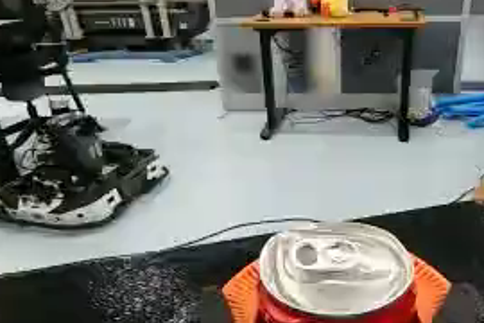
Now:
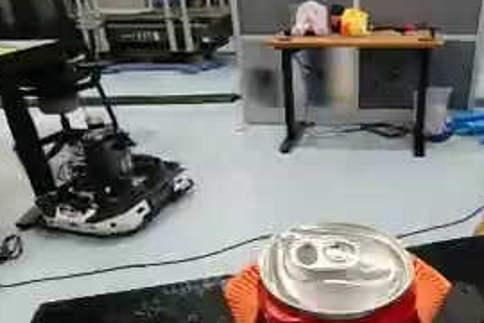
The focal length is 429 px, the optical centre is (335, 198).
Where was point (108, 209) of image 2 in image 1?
[75, 198]
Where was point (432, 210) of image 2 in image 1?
[418, 194]
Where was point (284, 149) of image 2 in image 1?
[264, 136]
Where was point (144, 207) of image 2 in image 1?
[114, 196]
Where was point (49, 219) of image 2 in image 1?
[11, 211]
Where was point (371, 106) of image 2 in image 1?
[354, 91]
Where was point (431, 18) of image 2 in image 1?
out of view
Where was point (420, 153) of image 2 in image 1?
[405, 138]
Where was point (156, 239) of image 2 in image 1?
[128, 230]
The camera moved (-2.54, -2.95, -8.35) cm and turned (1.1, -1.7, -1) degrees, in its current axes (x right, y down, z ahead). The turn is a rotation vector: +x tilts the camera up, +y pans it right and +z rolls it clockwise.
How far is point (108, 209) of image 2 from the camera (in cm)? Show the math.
Same point in image 1: (75, 198)
Lens distortion: small
With the camera's turn undone = (75, 198) rotated by (-1.1, 1.7, 1) degrees = (92, 202)
Shift in x = 92 - 108 = -16 px
Pixels from centre = 92 - 335 = -243 px
Depth = (focal length * move right - pixels from centre * move ahead) / shift = (429 * (-2.54) - (-243) * (-8.35)) / (-16) = (-1089.66 - 2029.05) / (-16) = -3118.71 / (-16) = 194.9 cm
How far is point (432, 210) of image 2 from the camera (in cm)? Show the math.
Same point in image 1: (418, 194)
Lens distortion: small
With the camera's turn undone = (418, 194) rotated by (-1.1, 1.7, 1) degrees = (431, 204)
Shift in y = 204 - 210 = -6 px, too small to triangulate
Depth by eye ≈ 215.0 cm
